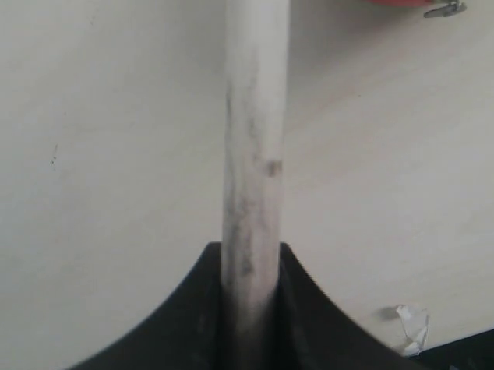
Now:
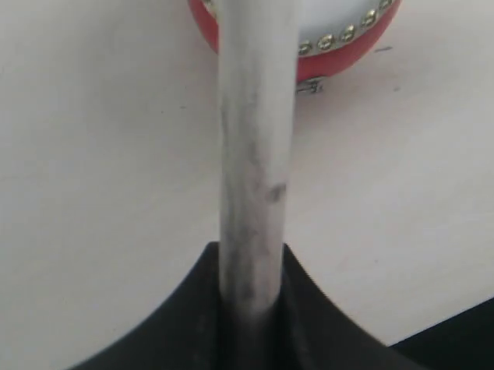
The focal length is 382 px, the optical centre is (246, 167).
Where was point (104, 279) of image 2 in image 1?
[199, 230]
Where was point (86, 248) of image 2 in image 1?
[181, 198]
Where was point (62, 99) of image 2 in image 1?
[151, 42]
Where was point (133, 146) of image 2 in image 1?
[225, 91]
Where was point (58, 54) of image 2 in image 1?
out of view
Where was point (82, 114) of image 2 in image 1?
[172, 57]
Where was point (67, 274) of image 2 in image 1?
[164, 224]
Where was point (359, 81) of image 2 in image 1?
out of view
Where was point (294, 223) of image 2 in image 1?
[409, 177]
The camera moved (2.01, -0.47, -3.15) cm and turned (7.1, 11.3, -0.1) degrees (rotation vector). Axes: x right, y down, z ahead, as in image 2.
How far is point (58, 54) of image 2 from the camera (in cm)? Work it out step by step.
In image 1: out of view, so can't triangulate
Depth ≈ 32.0 cm
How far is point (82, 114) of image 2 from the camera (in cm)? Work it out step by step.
In image 1: (172, 57)
Lens distortion: small
With the camera's turn undone = (172, 57) rotated by (-7.1, -11.3, 0.1) degrees = (93, 102)
Shift in y = 102 - 114 = -12 px
Pixels from centre = 102 - 167 = -65 px
Depth = (focal length * move down - pixels from centre * move ahead) / shift = (382 * (-0.47) - (-65) * (-3.15)) / (-12) = (-179.54 - 204.75) / (-12) = -384.29 / (-12) = 32.0 cm
